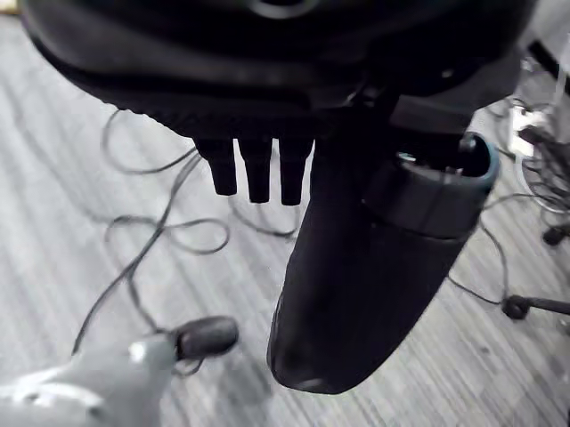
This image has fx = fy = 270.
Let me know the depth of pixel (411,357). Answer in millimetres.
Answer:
653mm
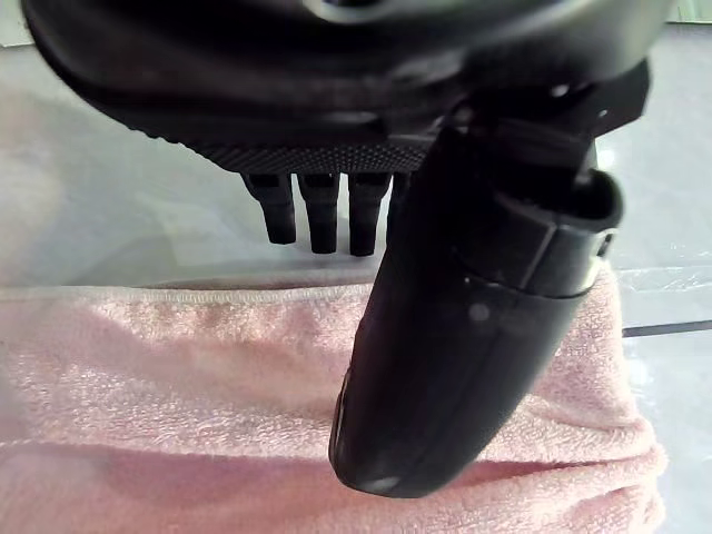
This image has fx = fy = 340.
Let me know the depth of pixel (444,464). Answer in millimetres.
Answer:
64mm
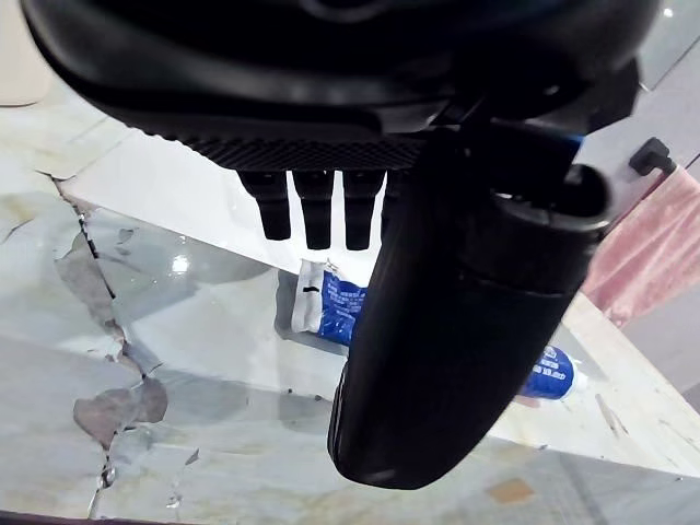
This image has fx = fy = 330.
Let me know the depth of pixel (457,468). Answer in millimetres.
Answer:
193mm
